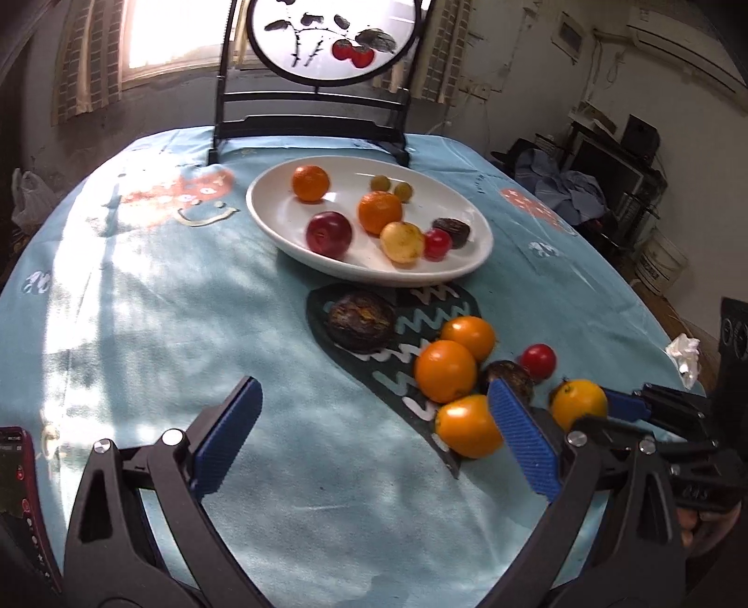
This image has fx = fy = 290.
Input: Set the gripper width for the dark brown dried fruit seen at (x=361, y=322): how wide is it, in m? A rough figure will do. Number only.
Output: 0.04
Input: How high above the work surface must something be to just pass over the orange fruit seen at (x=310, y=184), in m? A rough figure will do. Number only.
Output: 0.04
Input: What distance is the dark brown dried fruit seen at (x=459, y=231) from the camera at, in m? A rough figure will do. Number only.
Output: 0.28
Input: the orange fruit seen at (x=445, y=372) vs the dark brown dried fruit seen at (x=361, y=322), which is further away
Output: dark brown dried fruit
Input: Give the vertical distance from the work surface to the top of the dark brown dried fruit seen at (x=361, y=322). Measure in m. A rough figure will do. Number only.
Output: 0.02
